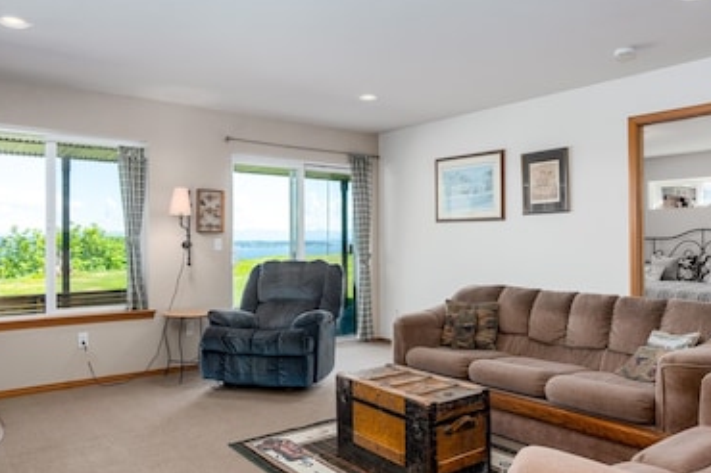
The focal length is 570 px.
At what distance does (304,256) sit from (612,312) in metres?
3.53

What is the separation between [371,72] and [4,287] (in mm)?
3445

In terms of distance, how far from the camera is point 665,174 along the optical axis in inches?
323

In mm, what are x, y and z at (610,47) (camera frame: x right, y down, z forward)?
(1716, -1275, 3891)

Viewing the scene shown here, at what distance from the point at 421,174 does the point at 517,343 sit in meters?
2.75

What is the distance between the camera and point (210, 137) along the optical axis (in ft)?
18.3

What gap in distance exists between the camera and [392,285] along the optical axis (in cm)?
679

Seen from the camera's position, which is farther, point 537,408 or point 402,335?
point 402,335

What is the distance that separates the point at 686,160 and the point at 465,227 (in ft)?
13.6

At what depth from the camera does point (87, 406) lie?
4.19m

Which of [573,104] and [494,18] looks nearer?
[494,18]

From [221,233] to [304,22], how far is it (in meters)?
2.79

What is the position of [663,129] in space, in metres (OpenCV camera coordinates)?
(3.54, -1.22, 6.63)

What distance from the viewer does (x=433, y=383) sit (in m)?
3.01

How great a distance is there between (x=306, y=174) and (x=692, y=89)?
382 cm

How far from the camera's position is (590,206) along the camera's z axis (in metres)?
4.86

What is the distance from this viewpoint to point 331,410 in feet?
13.4

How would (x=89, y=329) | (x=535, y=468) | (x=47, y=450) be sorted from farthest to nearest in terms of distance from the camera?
(x=89, y=329) > (x=47, y=450) > (x=535, y=468)

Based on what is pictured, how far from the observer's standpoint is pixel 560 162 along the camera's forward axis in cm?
508

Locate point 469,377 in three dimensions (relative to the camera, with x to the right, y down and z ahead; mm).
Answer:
(744, 921, 3718)

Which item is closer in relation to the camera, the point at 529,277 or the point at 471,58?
the point at 471,58

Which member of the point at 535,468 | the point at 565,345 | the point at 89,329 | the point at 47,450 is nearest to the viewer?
the point at 535,468

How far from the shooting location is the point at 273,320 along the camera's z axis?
503cm
